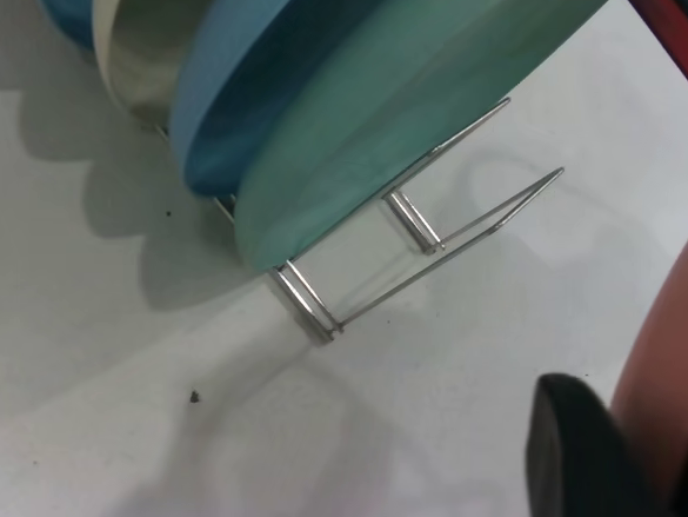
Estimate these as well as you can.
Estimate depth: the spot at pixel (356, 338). Roughly 12.2 inches from the viewpoint.
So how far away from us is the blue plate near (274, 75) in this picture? Roughly 7.6 inches from the viewpoint.
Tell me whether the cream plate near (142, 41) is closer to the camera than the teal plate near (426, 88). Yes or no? no
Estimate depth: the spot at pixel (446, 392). About 12.7 inches.
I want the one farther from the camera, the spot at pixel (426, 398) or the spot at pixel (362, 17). The spot at pixel (426, 398) is further.
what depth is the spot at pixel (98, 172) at Its depth is about 11.2 inches.
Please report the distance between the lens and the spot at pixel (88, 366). Its depth is about 10.1 inches.
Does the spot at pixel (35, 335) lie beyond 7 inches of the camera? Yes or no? yes
